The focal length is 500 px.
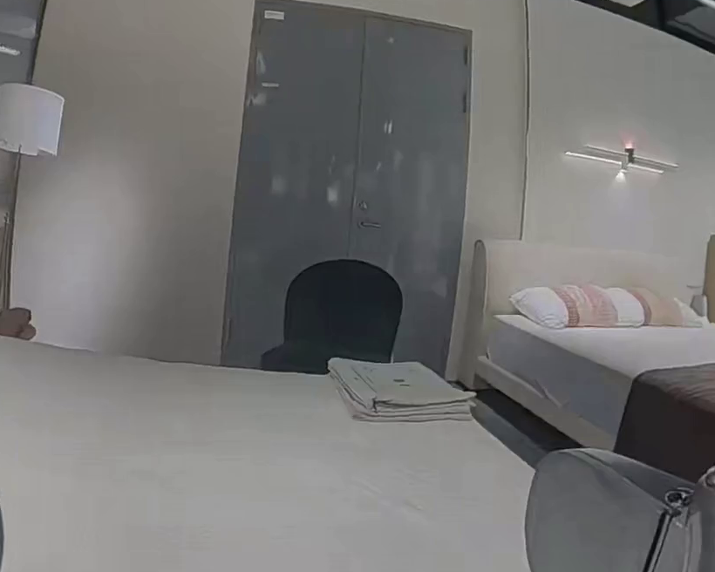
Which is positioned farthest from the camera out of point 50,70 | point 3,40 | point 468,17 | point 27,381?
point 468,17

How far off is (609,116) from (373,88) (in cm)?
183.7

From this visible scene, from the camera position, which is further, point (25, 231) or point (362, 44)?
point (362, 44)

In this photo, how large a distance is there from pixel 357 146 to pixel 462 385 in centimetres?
167.3

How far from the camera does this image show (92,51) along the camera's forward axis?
8.147ft

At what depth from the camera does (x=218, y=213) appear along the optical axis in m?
2.791

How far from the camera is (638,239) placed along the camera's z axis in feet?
11.336

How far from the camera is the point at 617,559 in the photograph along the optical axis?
130 millimetres

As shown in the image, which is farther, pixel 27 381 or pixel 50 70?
pixel 50 70

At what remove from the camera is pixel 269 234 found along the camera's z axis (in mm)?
2886

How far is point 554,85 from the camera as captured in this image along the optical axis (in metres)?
3.171

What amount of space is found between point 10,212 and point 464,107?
115.41 inches

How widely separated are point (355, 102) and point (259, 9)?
0.847 m

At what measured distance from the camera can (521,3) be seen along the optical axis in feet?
10.080

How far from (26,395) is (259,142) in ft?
7.300

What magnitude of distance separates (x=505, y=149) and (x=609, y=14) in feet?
5.146

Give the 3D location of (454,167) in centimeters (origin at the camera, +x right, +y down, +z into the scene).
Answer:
(63.7, -73.8, 309.5)

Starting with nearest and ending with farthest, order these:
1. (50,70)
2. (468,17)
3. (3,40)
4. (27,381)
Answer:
1. (27,381)
2. (3,40)
3. (50,70)
4. (468,17)

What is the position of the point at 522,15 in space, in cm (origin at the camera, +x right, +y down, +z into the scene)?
(125.2, -185.8, 308.2)

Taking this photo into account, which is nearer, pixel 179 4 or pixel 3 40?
pixel 3 40

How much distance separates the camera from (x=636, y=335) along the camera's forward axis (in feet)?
8.298

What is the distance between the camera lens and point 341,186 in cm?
294.8

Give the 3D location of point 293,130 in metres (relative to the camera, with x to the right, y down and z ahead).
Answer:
(-0.370, -0.926, 2.836)
